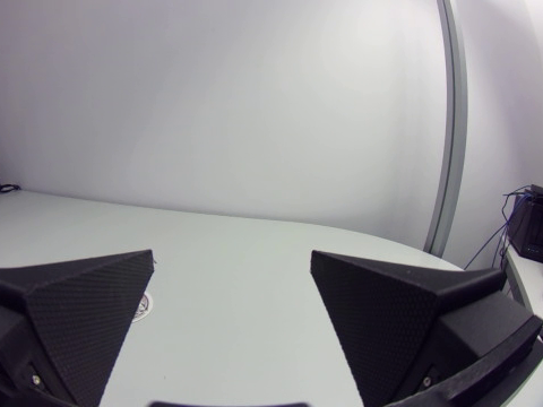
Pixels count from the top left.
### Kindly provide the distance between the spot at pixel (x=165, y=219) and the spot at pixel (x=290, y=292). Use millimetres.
429 mm

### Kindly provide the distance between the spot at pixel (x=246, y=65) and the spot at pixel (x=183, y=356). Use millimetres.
724 mm

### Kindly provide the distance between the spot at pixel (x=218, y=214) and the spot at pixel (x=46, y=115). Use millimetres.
756 mm

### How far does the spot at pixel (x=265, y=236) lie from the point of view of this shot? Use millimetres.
649 mm

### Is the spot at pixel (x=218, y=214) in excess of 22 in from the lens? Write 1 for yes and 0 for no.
1

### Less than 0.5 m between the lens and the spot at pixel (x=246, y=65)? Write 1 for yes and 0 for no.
0

